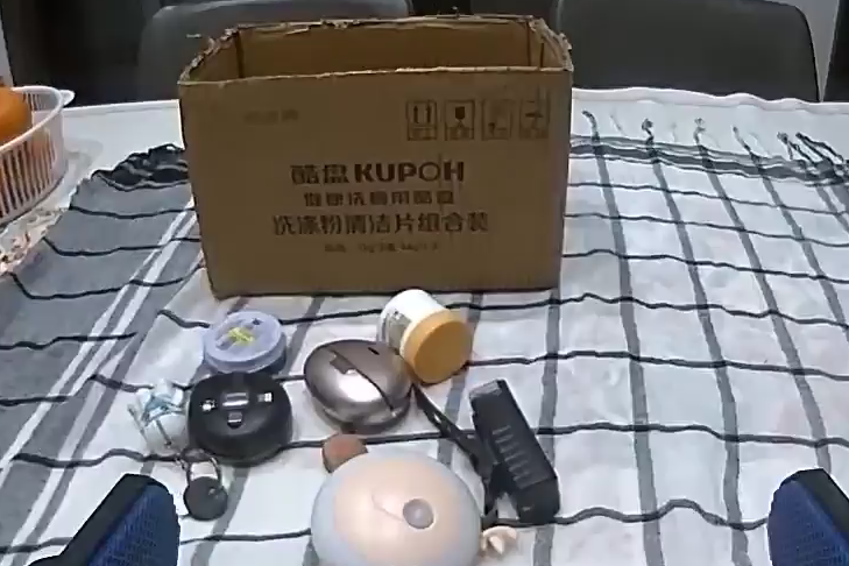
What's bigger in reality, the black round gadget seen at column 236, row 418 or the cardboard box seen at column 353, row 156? The cardboard box.
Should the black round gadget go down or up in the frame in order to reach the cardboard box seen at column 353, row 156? Up.
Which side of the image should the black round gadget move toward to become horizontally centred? Right.
